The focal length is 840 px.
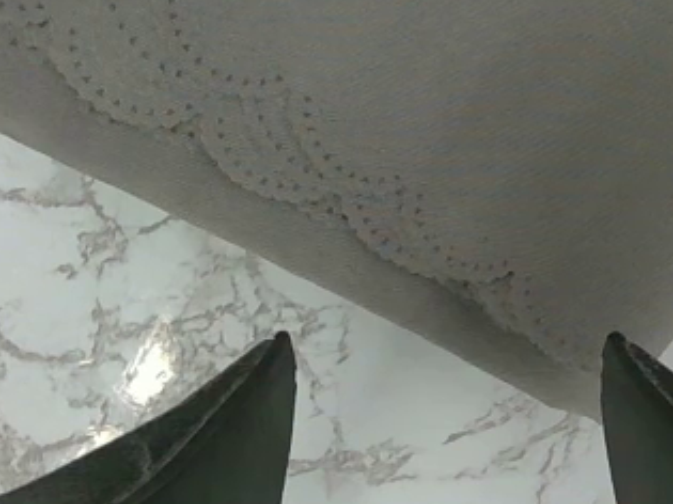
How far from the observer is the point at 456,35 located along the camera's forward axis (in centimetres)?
18.2

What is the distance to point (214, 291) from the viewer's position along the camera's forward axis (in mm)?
204

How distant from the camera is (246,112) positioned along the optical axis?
0.598 ft

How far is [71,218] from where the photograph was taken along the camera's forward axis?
7.73 inches

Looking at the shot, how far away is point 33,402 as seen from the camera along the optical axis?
0.683 feet

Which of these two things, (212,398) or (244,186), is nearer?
(212,398)

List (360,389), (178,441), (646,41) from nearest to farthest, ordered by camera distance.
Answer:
(178,441) → (646,41) → (360,389)

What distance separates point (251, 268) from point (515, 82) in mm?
76

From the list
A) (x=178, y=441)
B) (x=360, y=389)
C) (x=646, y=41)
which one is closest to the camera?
(x=178, y=441)

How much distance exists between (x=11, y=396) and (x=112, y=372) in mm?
23

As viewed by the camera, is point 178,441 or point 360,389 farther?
point 360,389

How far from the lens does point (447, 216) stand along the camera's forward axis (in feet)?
0.616

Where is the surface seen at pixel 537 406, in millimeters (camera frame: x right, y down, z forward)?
(54, 42, 222)

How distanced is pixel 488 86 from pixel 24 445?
0.454 ft

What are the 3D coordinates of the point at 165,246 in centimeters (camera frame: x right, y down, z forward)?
(-3.9, -0.1, 20.0)

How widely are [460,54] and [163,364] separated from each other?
102mm

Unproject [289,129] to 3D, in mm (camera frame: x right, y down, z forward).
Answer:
(-10, -27, 184)

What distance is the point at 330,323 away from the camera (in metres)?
0.209

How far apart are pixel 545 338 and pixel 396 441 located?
63mm

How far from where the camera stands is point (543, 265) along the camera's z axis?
0.181 m

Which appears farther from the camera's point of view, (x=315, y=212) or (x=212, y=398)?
(x=315, y=212)

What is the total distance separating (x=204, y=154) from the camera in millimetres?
184

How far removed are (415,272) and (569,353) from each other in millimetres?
40
